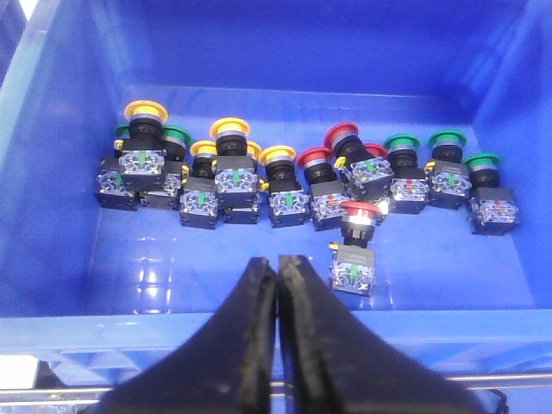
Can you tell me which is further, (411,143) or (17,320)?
(411,143)

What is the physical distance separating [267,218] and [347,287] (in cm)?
10.4

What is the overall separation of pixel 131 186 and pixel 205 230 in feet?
0.258

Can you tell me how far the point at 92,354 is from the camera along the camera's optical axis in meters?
0.244

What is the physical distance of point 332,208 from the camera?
392 millimetres

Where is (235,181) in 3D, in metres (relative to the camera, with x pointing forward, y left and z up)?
(0.366, 0.035, 0.005)

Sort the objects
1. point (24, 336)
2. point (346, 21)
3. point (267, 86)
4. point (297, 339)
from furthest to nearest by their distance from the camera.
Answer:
point (267, 86) → point (346, 21) → point (24, 336) → point (297, 339)

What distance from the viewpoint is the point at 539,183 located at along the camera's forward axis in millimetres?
385

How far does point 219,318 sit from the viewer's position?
7.8 cm

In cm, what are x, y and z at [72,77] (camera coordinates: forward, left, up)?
(33.1, 15.9, 8.6)

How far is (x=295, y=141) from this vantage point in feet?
1.514

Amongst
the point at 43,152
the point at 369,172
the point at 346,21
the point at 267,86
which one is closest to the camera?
the point at 43,152

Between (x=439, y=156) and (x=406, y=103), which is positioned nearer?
(x=439, y=156)

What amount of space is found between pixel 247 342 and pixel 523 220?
1.356 ft

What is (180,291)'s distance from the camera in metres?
0.367

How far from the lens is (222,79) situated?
0.476 m

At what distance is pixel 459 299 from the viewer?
1.264ft

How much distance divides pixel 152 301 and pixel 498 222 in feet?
1.055

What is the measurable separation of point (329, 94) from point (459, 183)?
0.583 feet

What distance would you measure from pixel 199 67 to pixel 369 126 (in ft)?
0.655

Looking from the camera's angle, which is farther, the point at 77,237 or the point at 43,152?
the point at 77,237

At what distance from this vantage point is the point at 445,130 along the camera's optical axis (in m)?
0.444

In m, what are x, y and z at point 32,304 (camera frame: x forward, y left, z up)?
(0.266, 0.153, -0.073)
